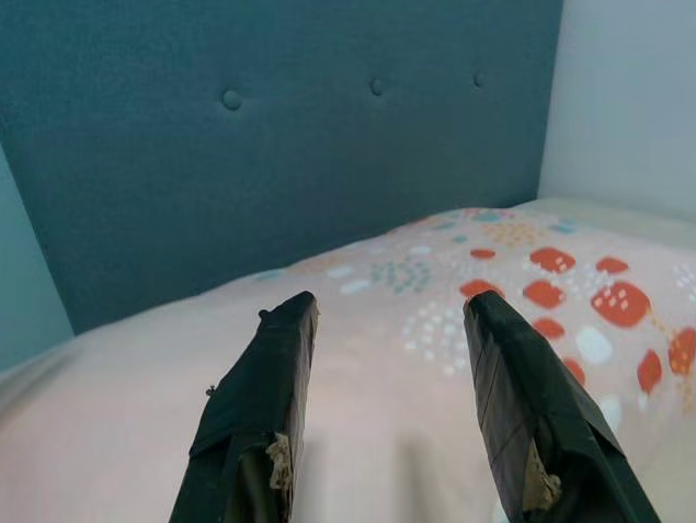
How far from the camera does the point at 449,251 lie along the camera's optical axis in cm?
38.1

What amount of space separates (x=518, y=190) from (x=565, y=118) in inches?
6.18

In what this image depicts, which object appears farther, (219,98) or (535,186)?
(535,186)

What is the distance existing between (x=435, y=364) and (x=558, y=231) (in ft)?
0.70

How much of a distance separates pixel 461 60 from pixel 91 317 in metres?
0.64

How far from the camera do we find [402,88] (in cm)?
63.8

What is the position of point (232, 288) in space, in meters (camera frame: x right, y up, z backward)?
(-0.098, -0.023, -0.378)

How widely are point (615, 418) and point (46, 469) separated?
31.9cm

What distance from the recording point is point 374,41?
1.918 ft

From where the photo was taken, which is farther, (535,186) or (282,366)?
(535,186)

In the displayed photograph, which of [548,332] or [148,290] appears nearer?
[548,332]

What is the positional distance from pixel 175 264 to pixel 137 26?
253mm

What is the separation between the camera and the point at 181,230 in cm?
51.8

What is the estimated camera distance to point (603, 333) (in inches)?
11.52

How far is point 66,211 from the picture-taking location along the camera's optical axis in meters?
0.45

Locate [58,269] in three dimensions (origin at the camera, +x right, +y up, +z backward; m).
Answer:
(-0.307, -0.008, -0.469)

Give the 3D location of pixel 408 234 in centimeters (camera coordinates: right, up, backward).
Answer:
(6.0, 2.7, -44.2)

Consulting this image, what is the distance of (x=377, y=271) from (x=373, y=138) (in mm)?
327

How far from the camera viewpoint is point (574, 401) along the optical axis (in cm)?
6.9

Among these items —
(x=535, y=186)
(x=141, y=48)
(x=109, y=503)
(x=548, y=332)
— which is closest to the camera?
(x=109, y=503)

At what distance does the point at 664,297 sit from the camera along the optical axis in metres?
0.32

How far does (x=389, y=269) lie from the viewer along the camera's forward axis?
0.36 m

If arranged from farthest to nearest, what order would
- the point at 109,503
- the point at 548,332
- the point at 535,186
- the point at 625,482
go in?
1. the point at 535,186
2. the point at 548,332
3. the point at 109,503
4. the point at 625,482
